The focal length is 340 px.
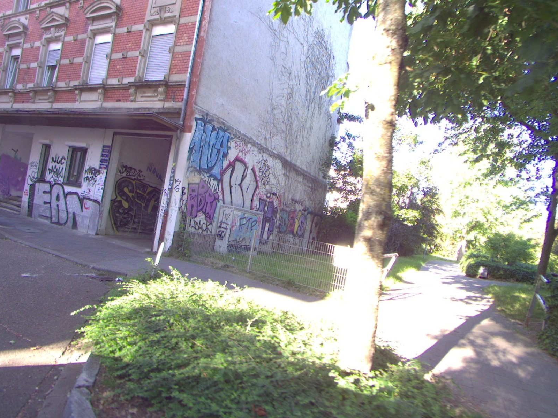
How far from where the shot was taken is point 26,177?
42.8 feet

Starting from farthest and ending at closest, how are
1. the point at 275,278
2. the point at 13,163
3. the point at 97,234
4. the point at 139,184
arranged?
the point at 13,163 → the point at 139,184 → the point at 97,234 → the point at 275,278

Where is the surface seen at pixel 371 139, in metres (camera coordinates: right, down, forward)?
(0.80, -0.58, 3.03)

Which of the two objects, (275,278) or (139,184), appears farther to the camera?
(139,184)

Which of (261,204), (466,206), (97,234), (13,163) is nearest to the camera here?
(97,234)

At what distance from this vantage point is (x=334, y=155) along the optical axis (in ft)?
63.5

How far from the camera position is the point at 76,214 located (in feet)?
37.6

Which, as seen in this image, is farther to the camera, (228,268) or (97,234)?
(97,234)

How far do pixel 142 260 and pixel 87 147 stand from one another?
17.4ft

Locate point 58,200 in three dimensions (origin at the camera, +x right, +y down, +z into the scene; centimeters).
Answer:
(-785, -28, 1201)

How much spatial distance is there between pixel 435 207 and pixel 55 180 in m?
30.3

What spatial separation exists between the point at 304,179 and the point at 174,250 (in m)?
9.00

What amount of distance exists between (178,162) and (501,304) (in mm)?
10935

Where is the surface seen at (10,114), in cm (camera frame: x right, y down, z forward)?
(-937, -318, 1179)

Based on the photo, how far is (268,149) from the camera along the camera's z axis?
13752mm

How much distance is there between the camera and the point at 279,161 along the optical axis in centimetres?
1449

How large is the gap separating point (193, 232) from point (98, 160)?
13.9 feet

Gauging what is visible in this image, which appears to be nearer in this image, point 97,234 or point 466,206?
point 97,234

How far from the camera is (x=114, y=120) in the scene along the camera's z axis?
9.57 metres

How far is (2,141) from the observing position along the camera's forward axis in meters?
14.4

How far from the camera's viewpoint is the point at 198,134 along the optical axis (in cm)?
989

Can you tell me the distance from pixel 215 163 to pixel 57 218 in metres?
6.28

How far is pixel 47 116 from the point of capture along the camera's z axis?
10790mm
